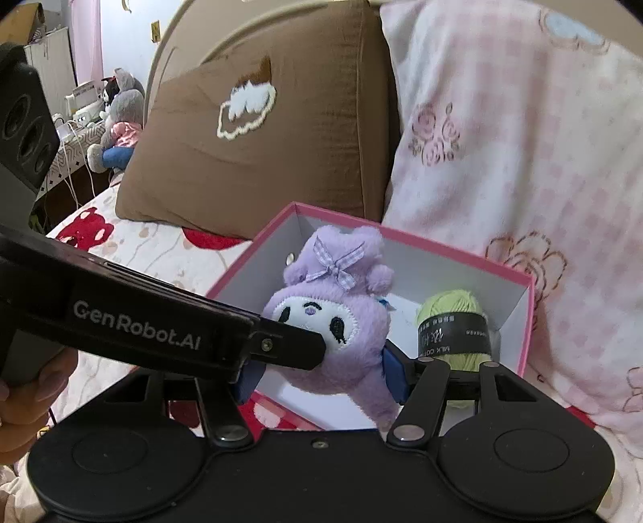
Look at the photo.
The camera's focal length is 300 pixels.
Along the viewing direction, how far away is the spot at pixel column 557, row 392?
[a] 25 centimeters
[b] 37 centimeters
[c] 81 centimeters
[d] 55 centimeters
Answer: a
Along the viewing direction, how far away is the spot at pixel column 310, row 284?
[a] 8 centimeters
[b] 15 centimeters
[c] 4 centimeters
Answer: b
Along the viewing direction, how far away is the spot at pixel column 270, row 172?
[a] 23 centimeters
[b] 39 centimeters
[c] 14 centimeters
Answer: b
Along the viewing direction, how far away is the spot at pixel column 336, row 205?
[a] 37 centimeters
[b] 75 centimeters
[c] 53 centimeters
Answer: a
Along the viewing direction, how far away is the spot at pixel column 574, row 270?
[a] 36 centimeters
[b] 22 centimeters
[c] 13 centimeters
[d] 8 centimeters
Answer: b
